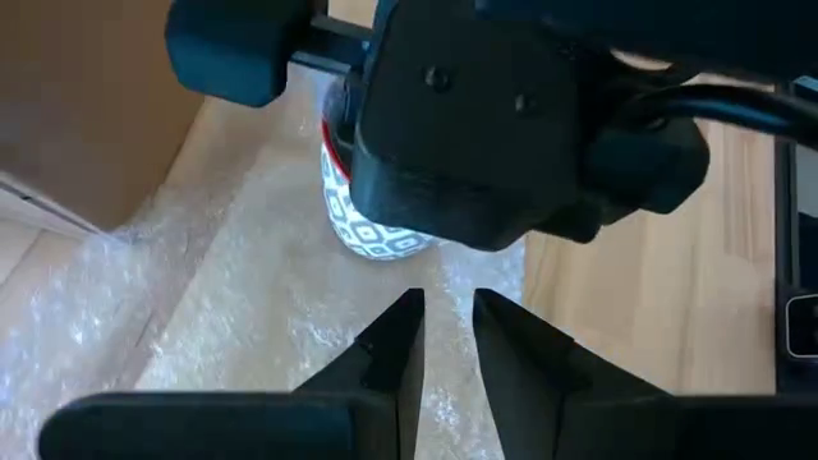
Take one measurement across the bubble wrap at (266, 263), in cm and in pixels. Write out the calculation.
Physical size ≈ 27.1 cm
Edge pixels: (70, 263), (522, 263)
Size in pixels = 522 − 70 = 452 px
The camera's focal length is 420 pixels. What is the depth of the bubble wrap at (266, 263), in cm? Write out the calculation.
Depth = focal length × physical size / size in pixels = 420 × 27.1 / 452 = 25.2 cm
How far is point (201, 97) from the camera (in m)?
0.27
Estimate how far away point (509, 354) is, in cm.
7.7
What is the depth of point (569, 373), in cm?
6.3
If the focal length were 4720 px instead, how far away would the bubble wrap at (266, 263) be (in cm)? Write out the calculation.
Depth = focal length × physical size / size in pixels = 4720 × 27.1 / 452 = 283.0 cm
